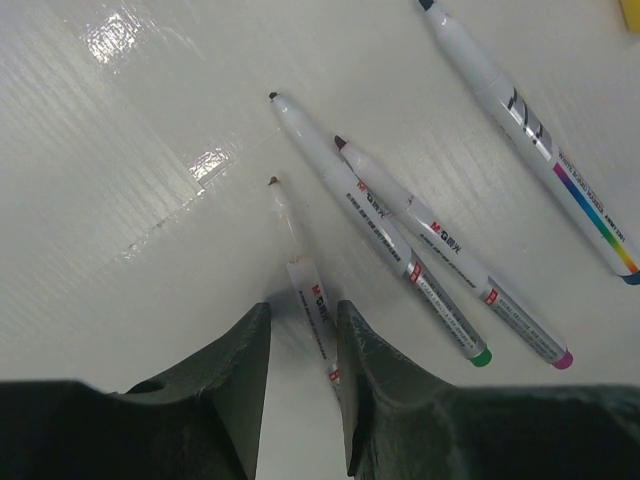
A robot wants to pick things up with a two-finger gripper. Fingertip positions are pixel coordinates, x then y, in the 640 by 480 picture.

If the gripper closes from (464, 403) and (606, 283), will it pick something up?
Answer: No

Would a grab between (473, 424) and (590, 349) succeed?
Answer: No

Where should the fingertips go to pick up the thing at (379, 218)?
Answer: [[374, 313], [504, 217]]

